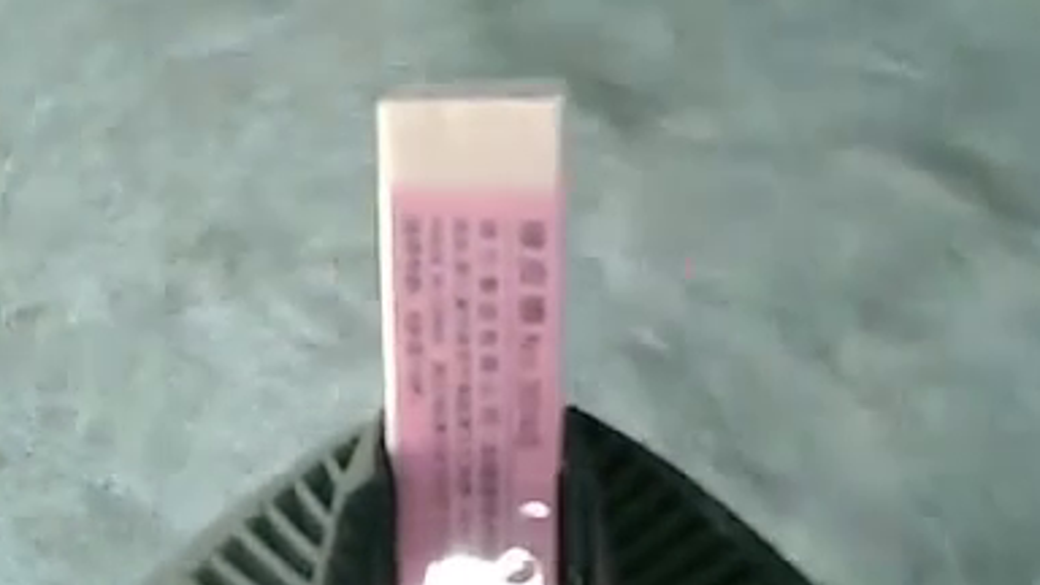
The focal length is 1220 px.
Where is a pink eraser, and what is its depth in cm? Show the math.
Position in the image: (469, 356)
Edges: (387, 408), (565, 404)
Apparent span = √((565 - 387)² + (408 - 404)²) = 178 px
True span ≈ 1.8 cm
Distance from the camera = focal length · true span / apparent span = 1220 · 1.8 / 178 = 12.3 cm
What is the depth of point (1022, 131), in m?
0.206
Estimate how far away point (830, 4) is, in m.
0.203
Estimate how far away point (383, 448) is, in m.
0.125
